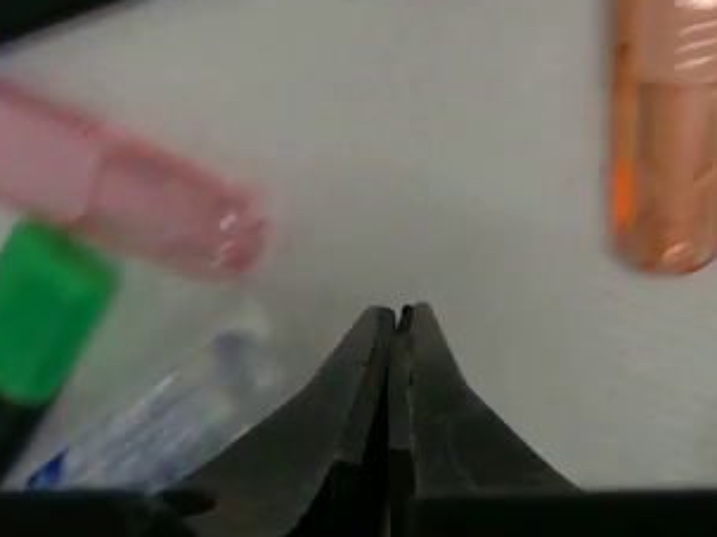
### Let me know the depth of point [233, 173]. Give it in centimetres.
20.7

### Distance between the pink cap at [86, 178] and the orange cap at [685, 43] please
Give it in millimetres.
126

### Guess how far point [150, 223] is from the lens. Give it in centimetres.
20.6

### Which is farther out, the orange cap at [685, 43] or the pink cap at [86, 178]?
pink cap

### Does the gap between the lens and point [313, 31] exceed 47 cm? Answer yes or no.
No.

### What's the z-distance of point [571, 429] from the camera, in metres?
0.195

